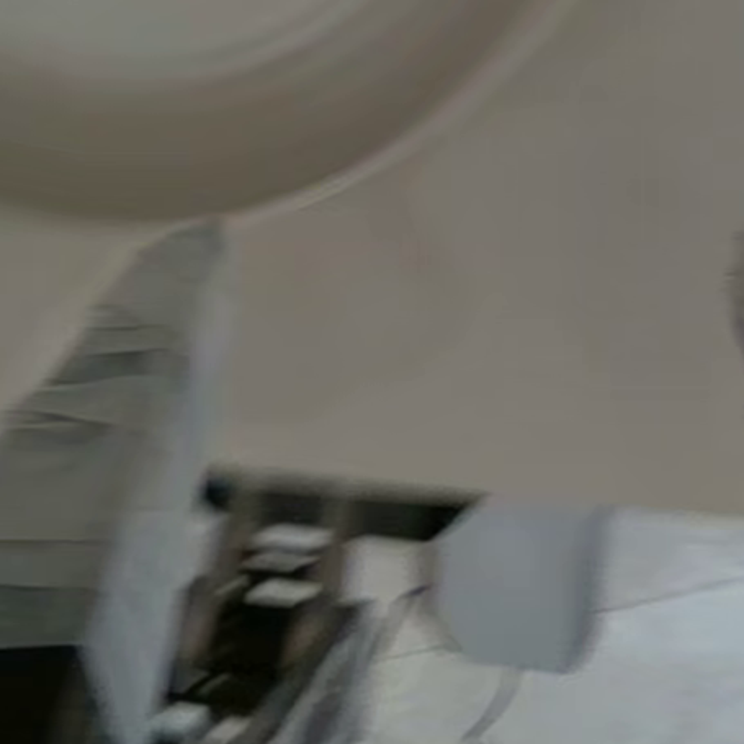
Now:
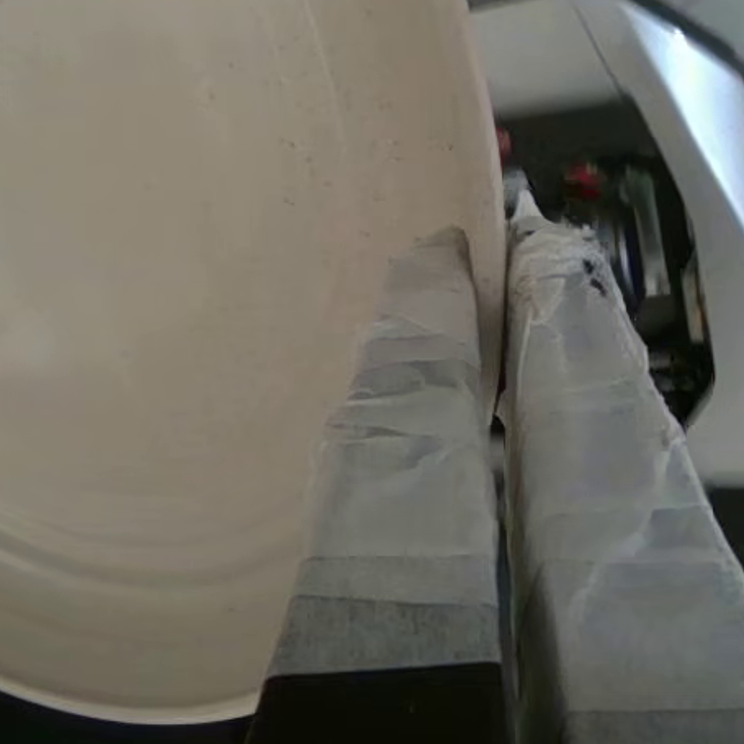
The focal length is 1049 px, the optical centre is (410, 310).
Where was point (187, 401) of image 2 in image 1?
out of view
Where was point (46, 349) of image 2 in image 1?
out of view
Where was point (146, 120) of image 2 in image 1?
out of view
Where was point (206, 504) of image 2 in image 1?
out of view
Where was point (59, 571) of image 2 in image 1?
out of view
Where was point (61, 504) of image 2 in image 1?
out of view
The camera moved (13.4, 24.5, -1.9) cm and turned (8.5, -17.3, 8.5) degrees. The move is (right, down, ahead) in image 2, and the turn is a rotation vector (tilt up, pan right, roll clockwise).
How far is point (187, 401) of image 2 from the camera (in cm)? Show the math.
Same point in image 1: out of view, so can't triangulate
Estimated depth ≈ 20.8 cm
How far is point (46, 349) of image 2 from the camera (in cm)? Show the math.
Same point in image 1: out of view, so can't triangulate
Estimated depth ≈ 21.6 cm
